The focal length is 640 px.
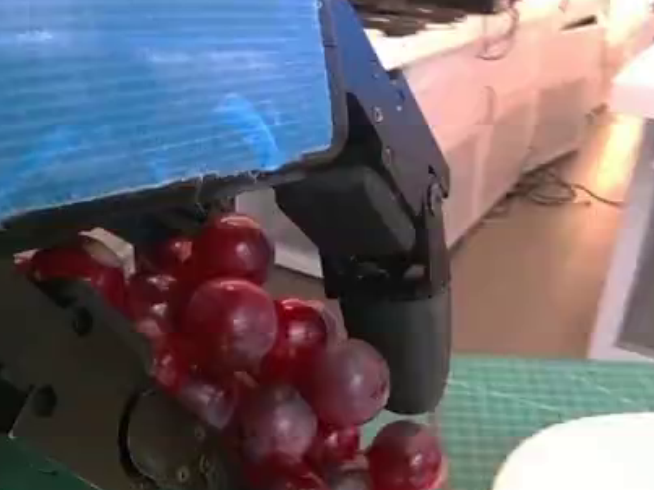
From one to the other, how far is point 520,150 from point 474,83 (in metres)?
0.595

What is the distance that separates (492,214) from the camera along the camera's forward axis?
2333 millimetres

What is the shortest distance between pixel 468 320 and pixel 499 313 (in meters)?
0.095

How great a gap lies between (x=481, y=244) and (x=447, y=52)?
0.698 meters

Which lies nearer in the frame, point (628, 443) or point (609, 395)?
point (628, 443)

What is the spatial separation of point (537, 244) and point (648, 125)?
3.261 ft

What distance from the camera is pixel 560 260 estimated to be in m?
2.019

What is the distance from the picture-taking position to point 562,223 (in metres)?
2.271

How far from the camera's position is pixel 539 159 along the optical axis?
2.619 meters

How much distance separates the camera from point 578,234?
218.5 centimetres

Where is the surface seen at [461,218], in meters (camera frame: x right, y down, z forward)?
(0.433, -0.084, 2.053)

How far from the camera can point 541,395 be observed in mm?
404

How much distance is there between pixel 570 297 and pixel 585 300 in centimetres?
4.1

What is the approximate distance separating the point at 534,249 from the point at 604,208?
19.69 inches

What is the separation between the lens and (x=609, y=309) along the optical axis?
4.740ft

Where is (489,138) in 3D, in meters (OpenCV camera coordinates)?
(0.528, -0.344, 2.089)

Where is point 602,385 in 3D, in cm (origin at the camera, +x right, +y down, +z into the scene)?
(18.3, 9.3, 41.4)

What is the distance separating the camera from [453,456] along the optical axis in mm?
352

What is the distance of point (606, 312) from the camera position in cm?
145.2
